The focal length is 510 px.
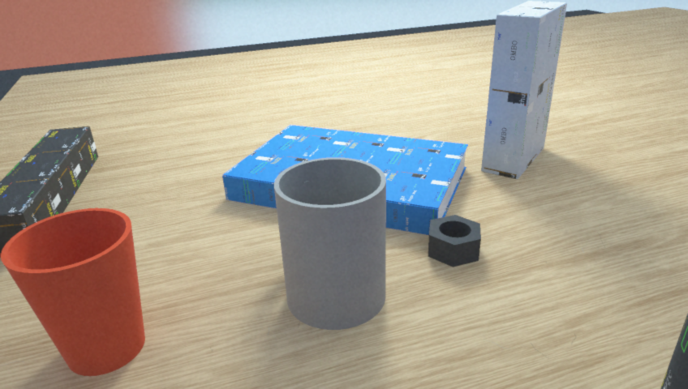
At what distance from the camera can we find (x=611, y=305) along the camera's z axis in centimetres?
34.0

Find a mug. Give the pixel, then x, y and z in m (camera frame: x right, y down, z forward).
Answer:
[333, 241], at (-0.006, 0.027, 0.297)

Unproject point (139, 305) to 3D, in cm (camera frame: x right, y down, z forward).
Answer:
(-12.5, 6.8, 31.0)

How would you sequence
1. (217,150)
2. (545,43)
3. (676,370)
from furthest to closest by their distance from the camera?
(217,150)
(545,43)
(676,370)

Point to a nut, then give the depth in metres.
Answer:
[454, 246], 0.375 metres

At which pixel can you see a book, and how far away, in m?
[399,159], 0.497 m

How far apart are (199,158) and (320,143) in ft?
0.484

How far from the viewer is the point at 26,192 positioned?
1.423 feet

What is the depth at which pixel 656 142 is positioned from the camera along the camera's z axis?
577mm

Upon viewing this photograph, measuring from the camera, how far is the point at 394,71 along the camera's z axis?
0.889 metres

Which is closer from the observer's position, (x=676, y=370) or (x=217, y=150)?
(x=676, y=370)

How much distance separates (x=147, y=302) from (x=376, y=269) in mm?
166

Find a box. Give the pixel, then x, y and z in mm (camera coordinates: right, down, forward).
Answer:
[45, 179], at (-267, -13, 455)

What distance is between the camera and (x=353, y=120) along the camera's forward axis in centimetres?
67.7

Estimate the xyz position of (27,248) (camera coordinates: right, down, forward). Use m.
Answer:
(-0.181, 0.031, 0.291)

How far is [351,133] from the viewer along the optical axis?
56.3 cm

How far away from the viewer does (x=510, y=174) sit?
1.669 feet

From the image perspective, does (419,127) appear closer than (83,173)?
No

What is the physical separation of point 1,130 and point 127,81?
0.249 meters

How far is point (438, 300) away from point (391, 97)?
46.2cm

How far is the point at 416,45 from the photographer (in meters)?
1.066
